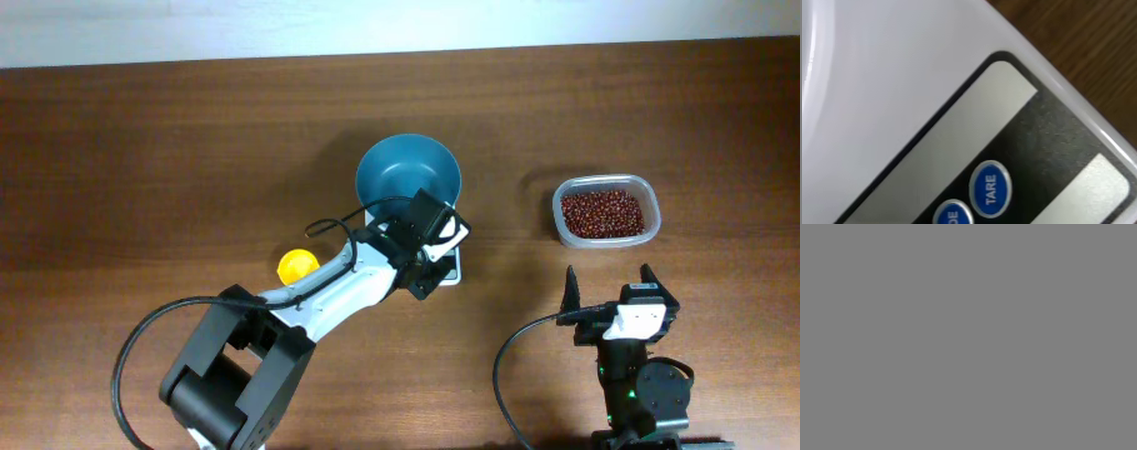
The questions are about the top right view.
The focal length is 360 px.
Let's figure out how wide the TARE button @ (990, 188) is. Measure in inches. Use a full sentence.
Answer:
The TARE button @ (990, 188) has a width of 0.4 inches.
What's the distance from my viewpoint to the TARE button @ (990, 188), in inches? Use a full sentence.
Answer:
The depth of the TARE button @ (990, 188) is 3.7 inches.
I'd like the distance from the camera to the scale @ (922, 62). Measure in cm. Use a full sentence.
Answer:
The scale @ (922, 62) has a depth from the camera of 9.1 centimetres.
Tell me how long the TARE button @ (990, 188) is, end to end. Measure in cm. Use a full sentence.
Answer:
End to end, the TARE button @ (990, 188) spans about 1.6 centimetres.
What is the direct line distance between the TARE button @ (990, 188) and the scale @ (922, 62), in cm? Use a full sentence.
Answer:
The actual distance between the TARE button @ (990, 188) and the scale @ (922, 62) is close to 3.7 centimetres.
